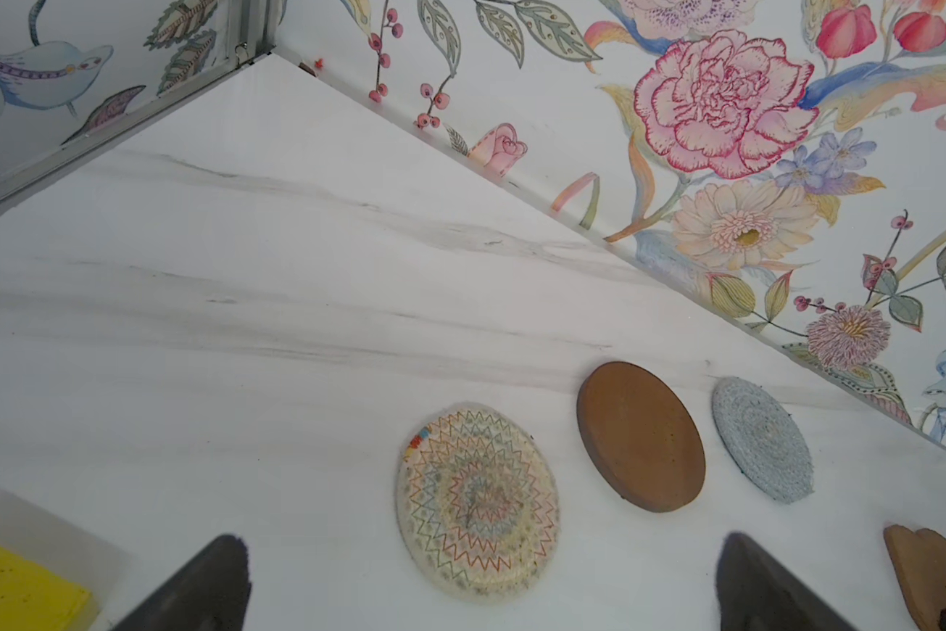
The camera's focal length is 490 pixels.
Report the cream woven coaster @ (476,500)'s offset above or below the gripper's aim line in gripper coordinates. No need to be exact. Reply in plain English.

It's 15 cm down in the gripper's frame.

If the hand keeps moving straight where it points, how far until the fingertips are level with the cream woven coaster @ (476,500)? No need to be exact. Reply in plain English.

The cream woven coaster @ (476,500): 14 cm.

